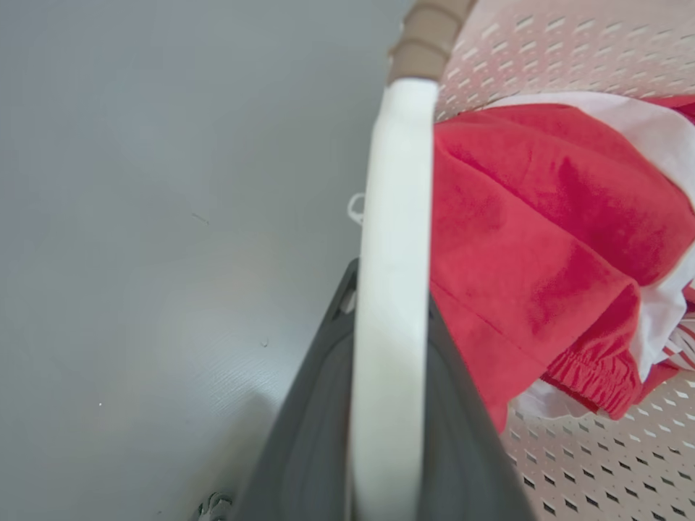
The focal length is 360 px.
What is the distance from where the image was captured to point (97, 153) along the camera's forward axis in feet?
0.73

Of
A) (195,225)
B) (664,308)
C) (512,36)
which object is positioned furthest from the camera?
(195,225)

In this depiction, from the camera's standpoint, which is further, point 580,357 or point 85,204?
point 85,204

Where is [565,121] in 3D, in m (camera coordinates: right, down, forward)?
(0.081, -0.052, 0.125)

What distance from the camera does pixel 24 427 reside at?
0.25m

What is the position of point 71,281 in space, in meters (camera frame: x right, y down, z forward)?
(-0.177, 0.014, 0.234)

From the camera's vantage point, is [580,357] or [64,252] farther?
[64,252]

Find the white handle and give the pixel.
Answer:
(394, 289)

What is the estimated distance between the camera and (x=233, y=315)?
232 mm

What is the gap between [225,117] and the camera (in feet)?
0.70

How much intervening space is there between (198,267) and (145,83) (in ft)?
0.39

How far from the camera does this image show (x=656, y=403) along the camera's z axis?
19.8 cm

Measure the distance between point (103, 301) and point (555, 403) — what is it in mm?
275

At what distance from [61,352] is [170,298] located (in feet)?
0.30

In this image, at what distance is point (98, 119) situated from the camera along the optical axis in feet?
0.73

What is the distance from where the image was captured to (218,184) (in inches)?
8.47

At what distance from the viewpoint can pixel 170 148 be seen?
21.1 cm

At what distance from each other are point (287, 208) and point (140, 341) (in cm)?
12.9
